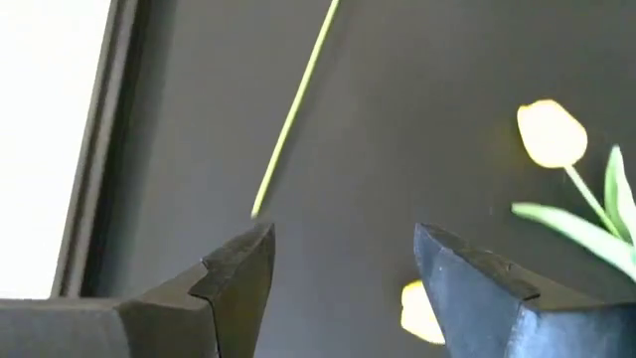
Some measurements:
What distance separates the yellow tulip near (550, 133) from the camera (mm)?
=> Somewhere near 217 millimetres.
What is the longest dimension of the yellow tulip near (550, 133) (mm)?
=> 50 millimetres, roughly.
